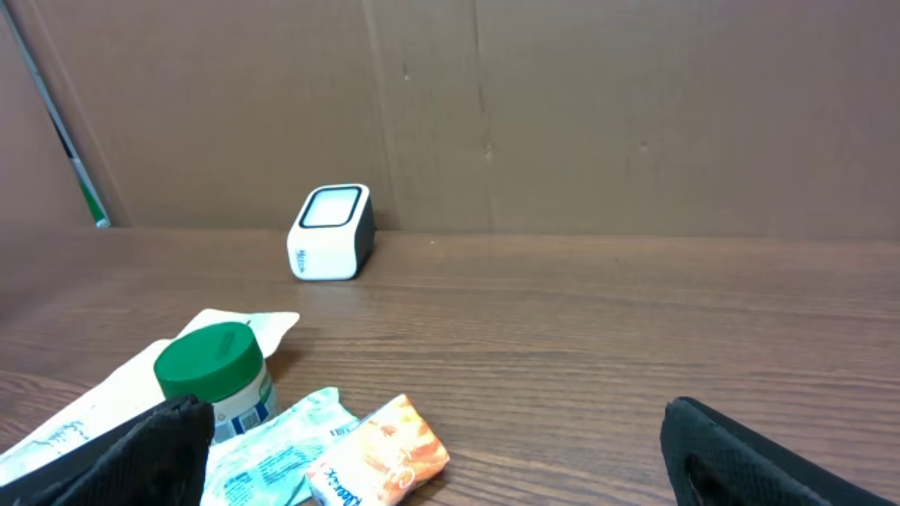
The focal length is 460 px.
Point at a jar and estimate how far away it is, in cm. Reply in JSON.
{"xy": [211, 364], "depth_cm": 29.8}
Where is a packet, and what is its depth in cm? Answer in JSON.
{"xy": [388, 457], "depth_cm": 27.4}
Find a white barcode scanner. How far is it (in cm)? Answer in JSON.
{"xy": [332, 231], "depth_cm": 56.2}
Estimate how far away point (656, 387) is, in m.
0.348
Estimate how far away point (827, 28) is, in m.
0.443
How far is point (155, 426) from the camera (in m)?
0.075
